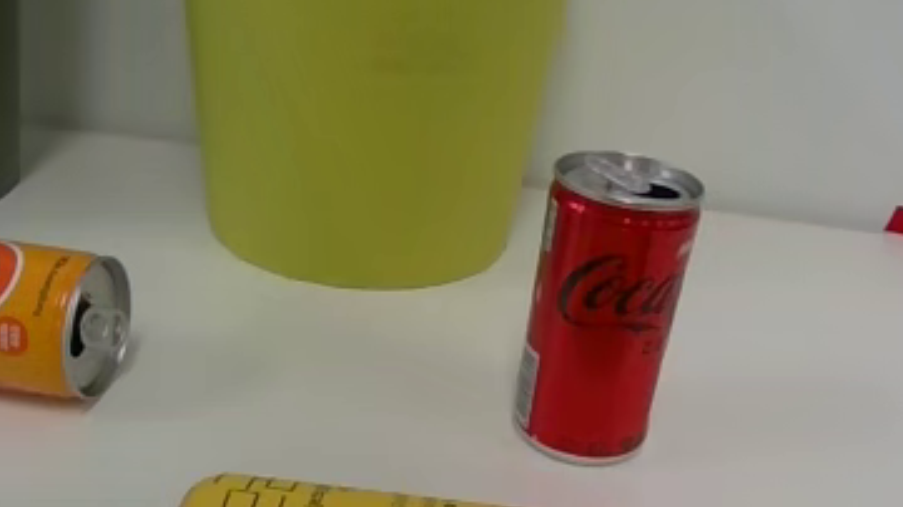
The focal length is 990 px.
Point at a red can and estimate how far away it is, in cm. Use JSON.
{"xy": [610, 264], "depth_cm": 32.2}
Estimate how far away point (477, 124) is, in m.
0.44
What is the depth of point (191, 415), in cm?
35.7
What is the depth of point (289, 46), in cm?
40.3
